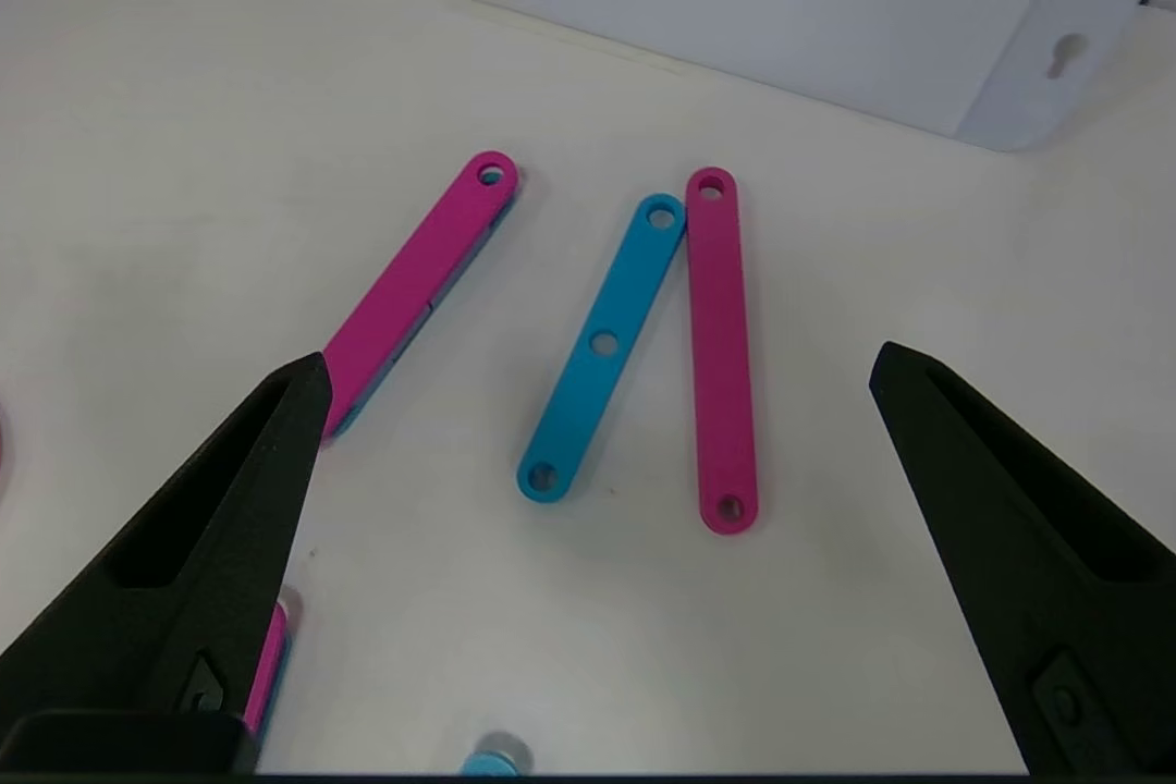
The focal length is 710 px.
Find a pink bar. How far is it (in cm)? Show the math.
Position in the image: (727, 469)
Endpoints: (713, 167), (730, 534)
Apparent size = sqrt((730 - 713)^2 + (534 - 167)^2) = 367 px
Real size ≈ 12.7 cm
Depth = focal length * real size / apparent size = 710 * 12.7 / 367 = 24.6 cm
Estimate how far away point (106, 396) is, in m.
0.266
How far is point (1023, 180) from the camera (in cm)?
24.8
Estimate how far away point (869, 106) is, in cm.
25.7
